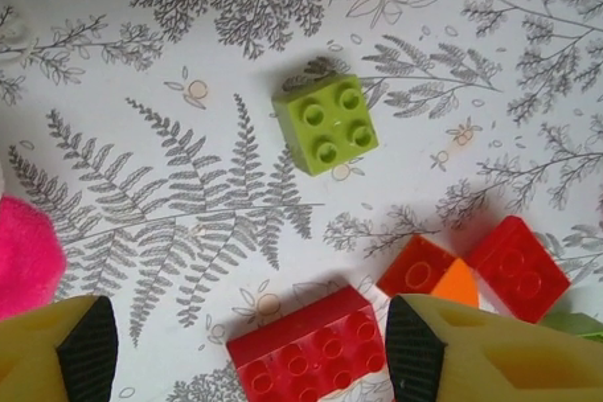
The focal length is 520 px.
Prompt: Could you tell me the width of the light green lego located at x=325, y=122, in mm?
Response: Something like 34 millimetres.

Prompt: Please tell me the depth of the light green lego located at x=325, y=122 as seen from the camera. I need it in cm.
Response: 20.1 centimetres.

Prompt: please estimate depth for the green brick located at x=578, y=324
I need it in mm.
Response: Somewhere near 257 millimetres.

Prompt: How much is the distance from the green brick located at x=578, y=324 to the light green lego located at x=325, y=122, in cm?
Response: Roughly 17.9 centimetres in a straight line.

